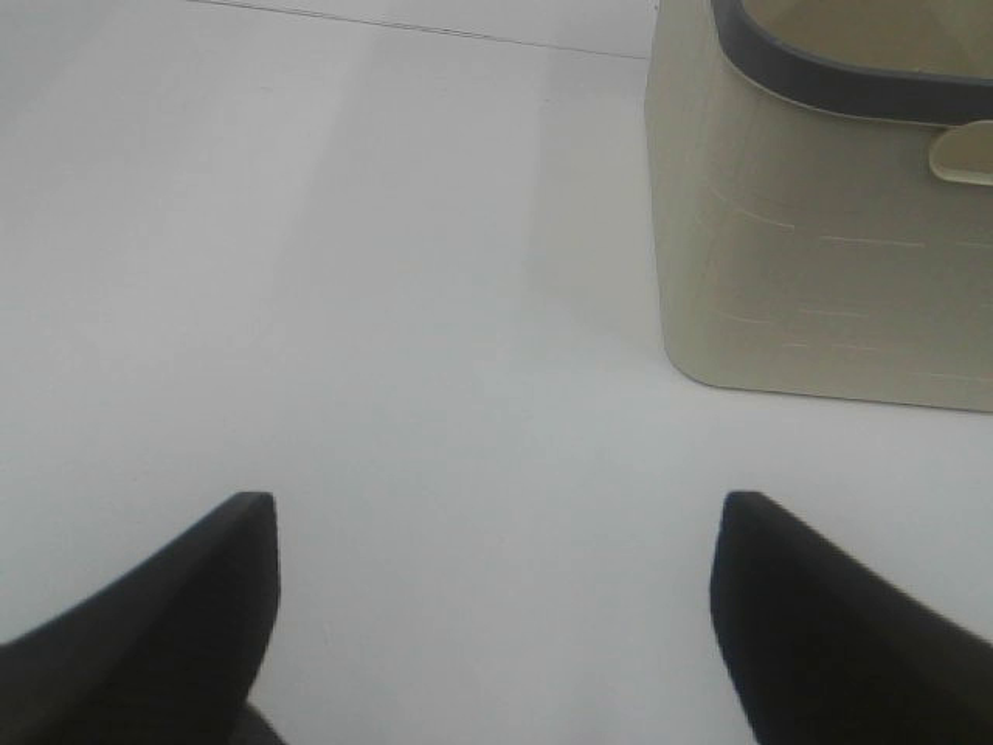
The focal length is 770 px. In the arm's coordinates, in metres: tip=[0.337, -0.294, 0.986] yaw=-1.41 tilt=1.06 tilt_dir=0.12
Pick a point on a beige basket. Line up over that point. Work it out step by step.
Beige basket: pixel (823, 233)
Spot straight below the gripper: below the picture
Offset right in the picture ≈ 0.155 m
Offset up in the picture ≈ 0.200 m
Picture right, in the arm's axes = (cos(yaw), sin(yaw)) = (cos(-1.41), sin(-1.41)) = (0.160, -0.987)
Picture up, in the arm's axes = (-sin(yaw), cos(yaw)) = (0.987, 0.160)
Move = offset right × picture right + offset up × picture up = 0.155 × (0.160, -0.987) + 0.200 × (0.987, 0.160) = (0.222, -0.121) m
New position = tip + move = (0.337, -0.294) + (0.222, -0.121) = (0.559, -0.415) m
Length of the move = √(0.222² + (-0.121)²) = 0.253 m
Already lined up (within 0.02 m)? 0.253 ≥ 0.02, so no
